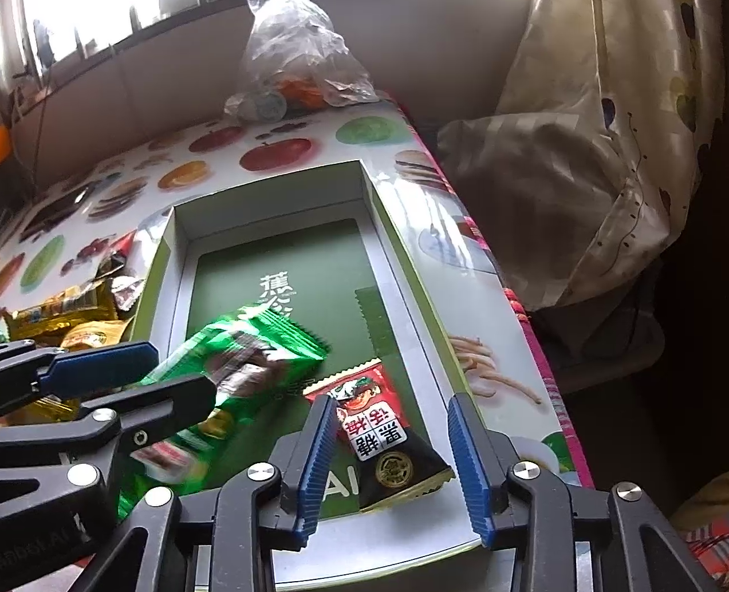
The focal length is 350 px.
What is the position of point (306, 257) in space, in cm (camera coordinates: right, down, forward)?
(-3.8, -2.5, 22.6)

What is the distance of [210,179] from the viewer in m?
0.340

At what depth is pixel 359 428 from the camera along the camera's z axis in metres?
0.128

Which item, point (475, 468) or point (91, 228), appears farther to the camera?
point (91, 228)

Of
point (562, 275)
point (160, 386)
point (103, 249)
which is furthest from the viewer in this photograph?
point (562, 275)

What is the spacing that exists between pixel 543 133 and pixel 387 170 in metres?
0.302

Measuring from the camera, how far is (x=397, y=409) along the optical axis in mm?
136

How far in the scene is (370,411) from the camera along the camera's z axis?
0.134 meters

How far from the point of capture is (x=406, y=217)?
0.250 metres

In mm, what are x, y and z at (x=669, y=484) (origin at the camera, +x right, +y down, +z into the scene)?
(596, 368, 420)

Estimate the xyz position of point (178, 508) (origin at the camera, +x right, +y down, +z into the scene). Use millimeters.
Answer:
(-44, 48, 62)

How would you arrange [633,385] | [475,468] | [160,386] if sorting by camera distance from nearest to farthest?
[475,468] < [160,386] < [633,385]

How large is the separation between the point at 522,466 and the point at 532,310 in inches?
17.50

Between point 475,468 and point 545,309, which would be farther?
point 545,309

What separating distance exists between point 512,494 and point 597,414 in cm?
67.1

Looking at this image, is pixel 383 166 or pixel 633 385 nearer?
pixel 383 166

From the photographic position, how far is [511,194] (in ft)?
1.597

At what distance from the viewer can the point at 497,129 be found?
49.3cm

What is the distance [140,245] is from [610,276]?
1.824 ft

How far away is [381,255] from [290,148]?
22.7 centimetres

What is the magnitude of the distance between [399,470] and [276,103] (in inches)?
19.07

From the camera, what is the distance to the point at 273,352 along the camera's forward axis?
0.155 m

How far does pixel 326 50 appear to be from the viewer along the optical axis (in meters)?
0.356
